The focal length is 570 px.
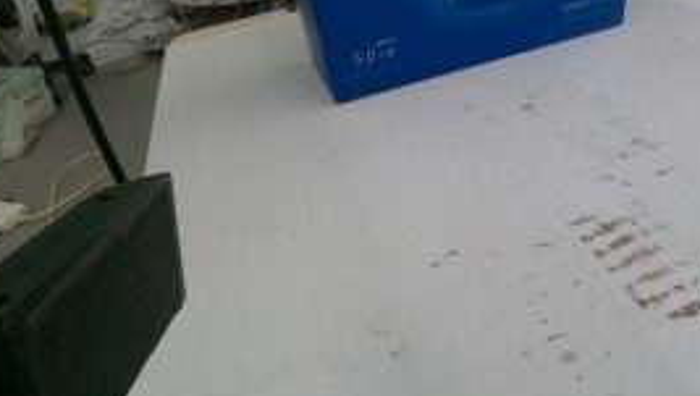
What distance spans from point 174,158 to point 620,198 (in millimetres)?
292

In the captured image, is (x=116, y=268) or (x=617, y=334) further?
(x=617, y=334)

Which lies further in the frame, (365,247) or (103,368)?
(365,247)

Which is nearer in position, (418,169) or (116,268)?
(116,268)

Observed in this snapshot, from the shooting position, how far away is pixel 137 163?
1857 millimetres

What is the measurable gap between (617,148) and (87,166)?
1.912 m

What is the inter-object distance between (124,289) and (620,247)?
0.789 feet

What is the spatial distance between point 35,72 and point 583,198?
2.522 m

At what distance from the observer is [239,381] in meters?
0.247

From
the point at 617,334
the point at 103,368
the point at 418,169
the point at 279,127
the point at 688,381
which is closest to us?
the point at 103,368

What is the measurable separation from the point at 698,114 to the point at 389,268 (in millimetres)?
215

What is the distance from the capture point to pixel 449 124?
0.374 meters

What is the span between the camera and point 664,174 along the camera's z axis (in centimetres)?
29.3

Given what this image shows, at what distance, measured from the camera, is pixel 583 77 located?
38.9cm

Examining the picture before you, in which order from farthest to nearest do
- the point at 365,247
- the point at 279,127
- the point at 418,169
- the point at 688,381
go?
the point at 279,127, the point at 418,169, the point at 365,247, the point at 688,381

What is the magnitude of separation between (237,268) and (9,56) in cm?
280.4

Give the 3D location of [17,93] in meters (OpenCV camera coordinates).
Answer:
(-1.238, -0.395, 2.187)

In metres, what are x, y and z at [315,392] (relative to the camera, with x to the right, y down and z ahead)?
(-0.013, 0.078, 0.235)

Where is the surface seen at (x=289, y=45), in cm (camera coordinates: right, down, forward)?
(-5.7, -14.7, 54.7)

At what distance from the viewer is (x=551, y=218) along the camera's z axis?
0.933 feet

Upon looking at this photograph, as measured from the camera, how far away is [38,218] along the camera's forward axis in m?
1.736

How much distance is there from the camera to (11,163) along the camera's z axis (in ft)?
6.766

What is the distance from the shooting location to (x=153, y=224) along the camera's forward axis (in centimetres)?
8.5
